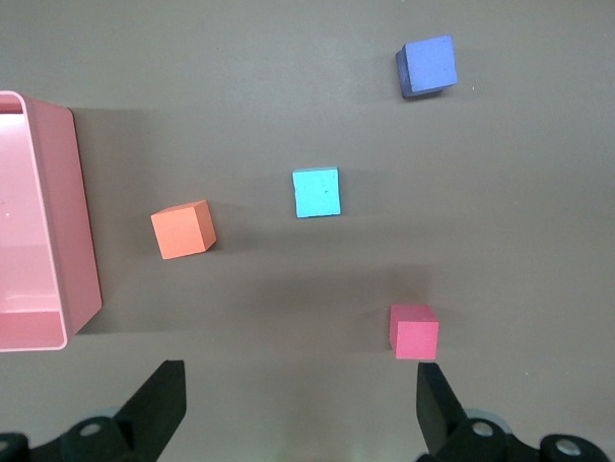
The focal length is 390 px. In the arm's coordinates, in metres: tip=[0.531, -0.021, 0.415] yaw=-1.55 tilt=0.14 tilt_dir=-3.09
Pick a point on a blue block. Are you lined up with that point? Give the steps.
Blue block: at (424, 61)
Going straight down, the gripper lands at: (318, 207)
Offset right in the picture ≈ 0.135 m
Offset up in the picture ≈ 0.179 m
Picture right, in the arm's axes = (cos(yaw), sin(yaw)) = (cos(-1.55), sin(-1.55)) = (0.021, -1.000)
Picture up, in the arm's axes = (-sin(yaw), cos(yaw)) = (1.000, 0.021)
Move = offset right × picture right + offset up × picture up = 0.135 × (0.021, -1.000) + 0.179 × (1.000, 0.021) = (0.182, -0.131) m
Target = tip + move = (0.531, -0.021) + (0.182, -0.131) = (0.713, -0.152) m
Distance to move = √(0.182² + (-0.131)²) = 0.224 m
Lined up (within 0.02 m)? 0.224 ≥ 0.02, so no
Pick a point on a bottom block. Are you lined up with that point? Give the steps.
Bottom block: at (413, 322)
Going straight down, the gripper lands at: (318, 207)
Offset right in the picture ≈ 0.130 m
Offset up in the picture ≈ -0.167 m
Picture right, in the arm's axes = (cos(yaw), sin(yaw)) = (cos(-1.55), sin(-1.55)) = (0.021, -1.000)
Picture up, in the arm's axes = (-sin(yaw), cos(yaw)) = (1.000, 0.021)
Move = offset right × picture right + offset up × picture up = 0.130 × (0.021, -1.000) + (-0.167) × (1.000, 0.021) = (-0.164, -0.134) m
Target = tip + move = (0.531, -0.021) + (-0.164, -0.134) = (0.367, -0.155) m
Distance to move = √((-0.164)² + (-0.134)²) = 0.212 m
Lined up (within 0.02 m)? 0.212 ≥ 0.02, so no
